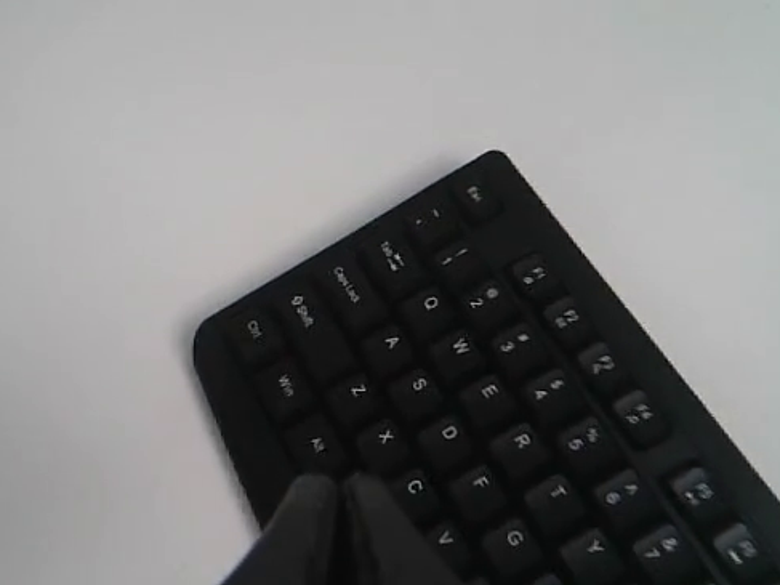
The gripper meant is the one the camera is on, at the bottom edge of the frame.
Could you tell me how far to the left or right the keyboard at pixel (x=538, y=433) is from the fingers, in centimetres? Roughly 6.9 centimetres to the right for the keyboard at pixel (x=538, y=433).
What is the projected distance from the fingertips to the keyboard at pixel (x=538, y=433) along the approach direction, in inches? Looks like 5.2 inches.
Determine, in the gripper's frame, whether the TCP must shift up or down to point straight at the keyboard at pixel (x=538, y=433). In the gripper frame, pointing straight at the keyboard at pixel (x=538, y=433) requires the gripper to move down.
